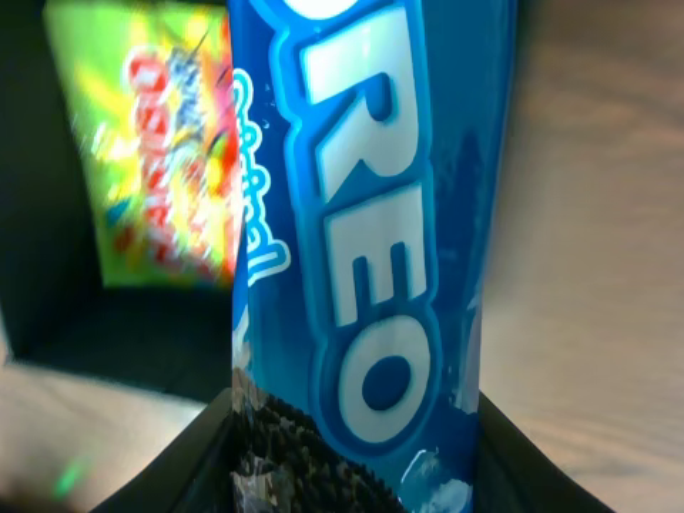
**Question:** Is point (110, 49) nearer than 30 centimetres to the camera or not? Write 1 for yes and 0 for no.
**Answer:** 1

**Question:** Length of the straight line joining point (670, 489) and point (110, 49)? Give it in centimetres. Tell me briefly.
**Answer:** The distance separating point (670, 489) and point (110, 49) is roughly 37.5 centimetres.

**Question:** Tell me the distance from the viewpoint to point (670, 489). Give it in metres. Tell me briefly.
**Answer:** In this image, the depth of point (670, 489) is roughly 0.264 metres.

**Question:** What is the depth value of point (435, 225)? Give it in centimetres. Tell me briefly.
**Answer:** Point (435, 225) appears at a camera distance of 6.7 centimetres.

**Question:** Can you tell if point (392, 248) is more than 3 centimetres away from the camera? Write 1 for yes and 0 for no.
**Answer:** 1

